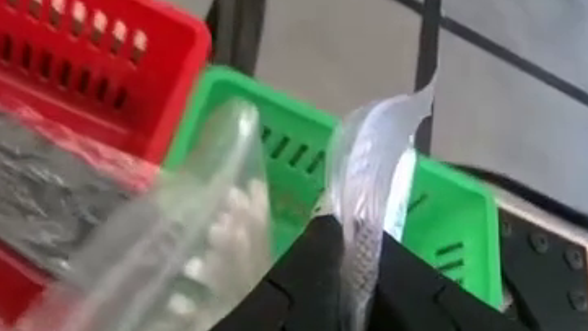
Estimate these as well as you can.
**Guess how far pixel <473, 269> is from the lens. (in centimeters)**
approx. 18.0 cm

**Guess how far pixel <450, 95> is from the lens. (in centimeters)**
approx. 167.9 cm

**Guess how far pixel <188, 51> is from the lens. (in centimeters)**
approx. 17.1 cm

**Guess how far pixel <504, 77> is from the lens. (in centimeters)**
approx. 185.6 cm

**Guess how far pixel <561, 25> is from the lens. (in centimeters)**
approx. 221.1 cm

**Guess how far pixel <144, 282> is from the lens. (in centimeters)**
approx. 10.9 cm

